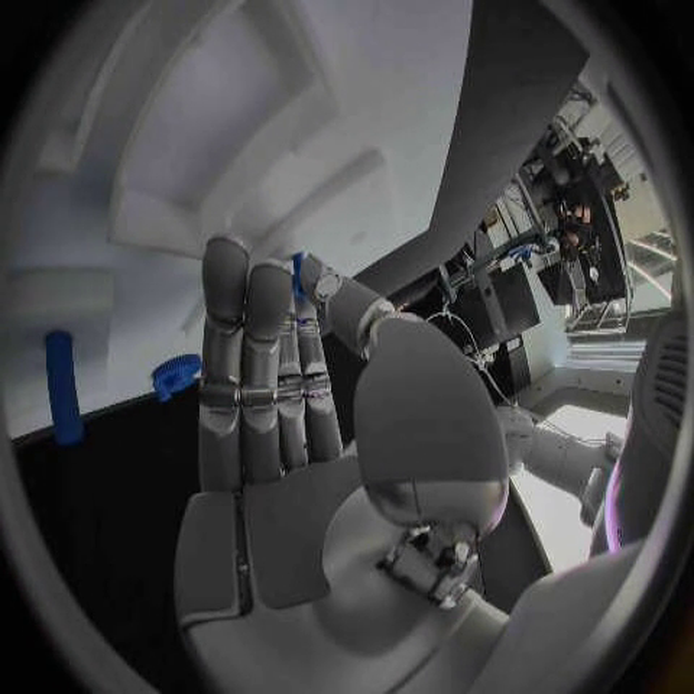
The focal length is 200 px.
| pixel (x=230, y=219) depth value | 7.6 cm |
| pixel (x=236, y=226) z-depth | 8.3 cm |
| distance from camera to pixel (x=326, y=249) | 15.0 cm |
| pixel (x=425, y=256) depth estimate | 37.1 cm |
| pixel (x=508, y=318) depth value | 83.8 cm |
